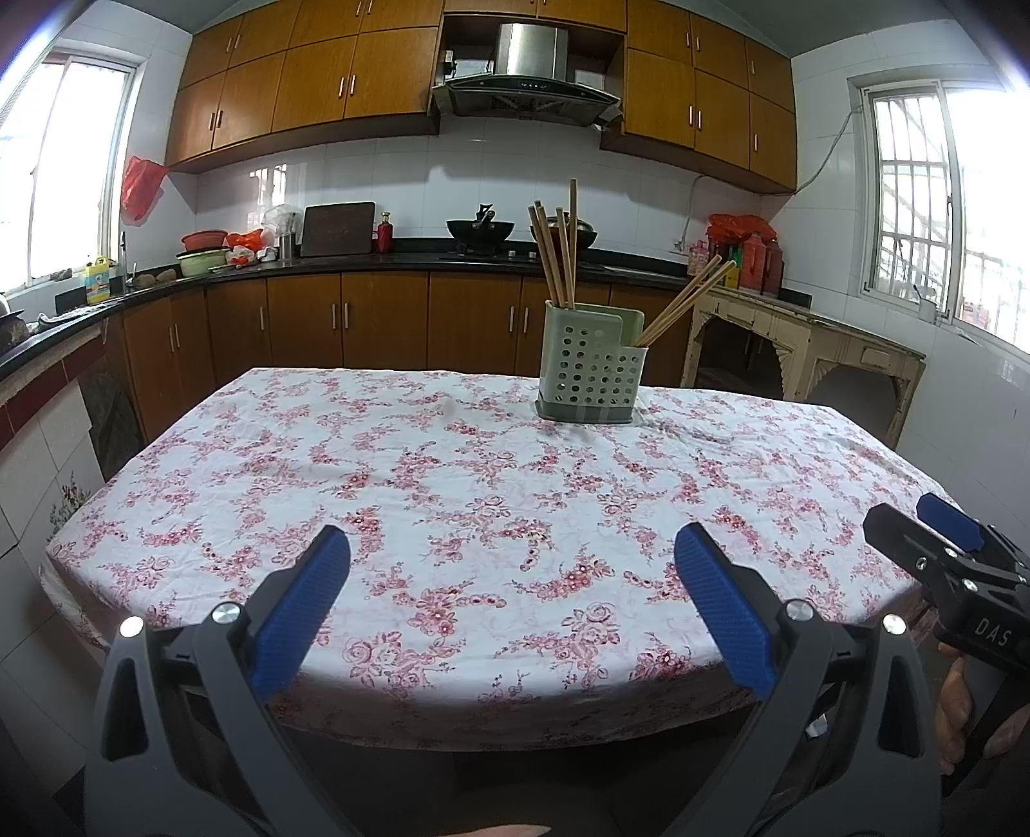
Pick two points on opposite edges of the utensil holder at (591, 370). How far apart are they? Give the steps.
Physical size ≈ 13.1 cm
Edge pixels: (541, 359), (641, 369)
Size in the image = √((641 − 541)² + (369 − 359)²) = 100 px
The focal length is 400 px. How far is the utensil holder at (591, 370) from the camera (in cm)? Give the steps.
Distance = focal length × physical size / size in the image = 400 × 13.1 / 100 = 52.4 cm
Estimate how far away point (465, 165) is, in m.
1.81
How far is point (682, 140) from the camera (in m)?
1.47
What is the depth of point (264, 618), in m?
0.07
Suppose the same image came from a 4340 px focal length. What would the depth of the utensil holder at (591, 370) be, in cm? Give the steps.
Distance = focal length × physical size / size in the image = 4340 × 13.1 / 100 = 568.5 cm
